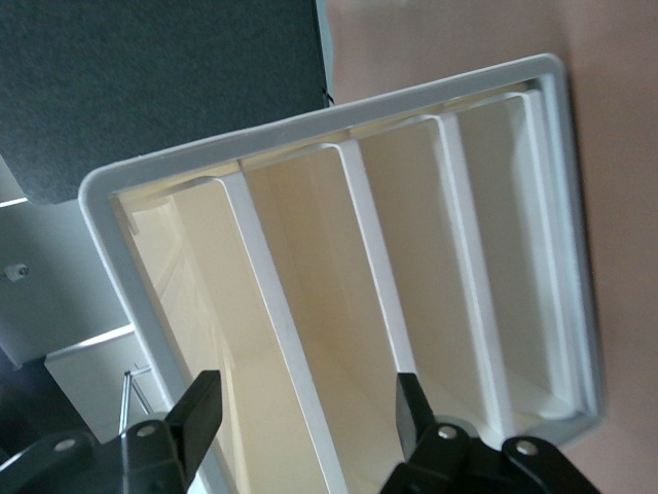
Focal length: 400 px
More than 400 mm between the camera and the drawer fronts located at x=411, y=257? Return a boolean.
false

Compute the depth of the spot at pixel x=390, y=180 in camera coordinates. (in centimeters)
26.7 cm

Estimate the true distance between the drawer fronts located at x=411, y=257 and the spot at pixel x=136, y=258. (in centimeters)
18.7 cm

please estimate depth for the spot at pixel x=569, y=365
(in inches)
12.2 in

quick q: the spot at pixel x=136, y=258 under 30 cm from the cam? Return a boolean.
true

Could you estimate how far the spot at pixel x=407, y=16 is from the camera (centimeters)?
40.0 cm

